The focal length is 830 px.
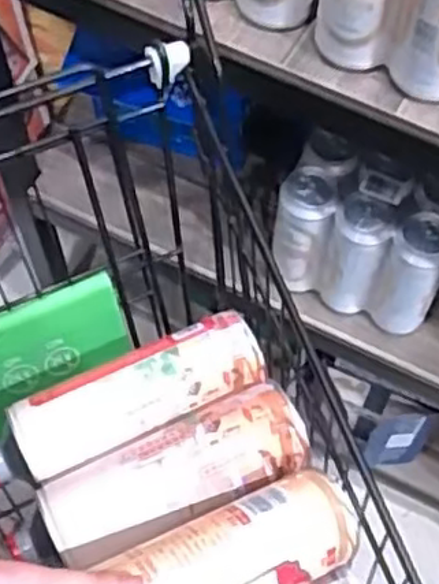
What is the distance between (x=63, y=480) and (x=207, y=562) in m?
0.149

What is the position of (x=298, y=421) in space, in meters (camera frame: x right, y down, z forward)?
(0.064, 0.106, 0.663)

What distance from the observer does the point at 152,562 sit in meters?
0.549

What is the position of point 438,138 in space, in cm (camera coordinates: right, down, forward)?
(17.6, -12.2, 67.5)

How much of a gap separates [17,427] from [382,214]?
43.8cm

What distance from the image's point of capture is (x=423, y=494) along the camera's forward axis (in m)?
1.300

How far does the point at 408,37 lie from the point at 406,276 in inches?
12.13

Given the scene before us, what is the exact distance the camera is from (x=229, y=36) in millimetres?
713

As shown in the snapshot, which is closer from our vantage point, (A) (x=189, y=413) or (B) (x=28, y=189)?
(A) (x=189, y=413)

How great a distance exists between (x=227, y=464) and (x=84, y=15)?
421mm

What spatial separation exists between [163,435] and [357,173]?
40.2 cm

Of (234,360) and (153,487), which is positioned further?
(234,360)

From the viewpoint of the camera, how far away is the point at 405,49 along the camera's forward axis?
0.647 meters

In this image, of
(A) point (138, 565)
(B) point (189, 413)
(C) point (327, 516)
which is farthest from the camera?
(B) point (189, 413)

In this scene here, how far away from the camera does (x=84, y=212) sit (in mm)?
1135

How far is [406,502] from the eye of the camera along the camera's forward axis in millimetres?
1328

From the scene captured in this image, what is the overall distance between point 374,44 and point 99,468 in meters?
0.397

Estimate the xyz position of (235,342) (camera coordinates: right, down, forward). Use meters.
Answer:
(0.014, 0.043, 0.700)

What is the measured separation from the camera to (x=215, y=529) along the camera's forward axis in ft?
1.888

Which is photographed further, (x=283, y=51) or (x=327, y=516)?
(x=283, y=51)

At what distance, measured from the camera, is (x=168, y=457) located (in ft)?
2.094

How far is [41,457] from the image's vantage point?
671 mm

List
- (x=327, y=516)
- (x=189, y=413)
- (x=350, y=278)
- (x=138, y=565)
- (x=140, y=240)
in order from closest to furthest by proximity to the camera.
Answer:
(x=138, y=565)
(x=327, y=516)
(x=189, y=413)
(x=350, y=278)
(x=140, y=240)
